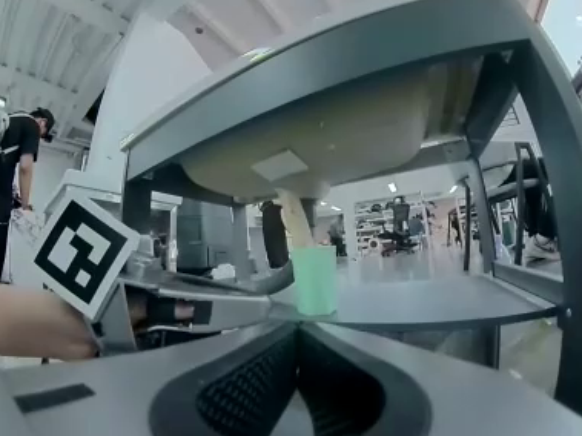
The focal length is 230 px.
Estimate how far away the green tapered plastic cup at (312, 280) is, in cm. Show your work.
Real size ≈ 5.5 cm
Edges: (295, 280), (335, 280)
Size in pixels = 335 - 295 = 40 px
Depth = focal length · real size / size in pixels = 230 · 5.5 / 40 = 31.6 cm
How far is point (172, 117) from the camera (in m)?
0.34
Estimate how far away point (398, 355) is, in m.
0.07
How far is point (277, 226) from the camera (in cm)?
288.0
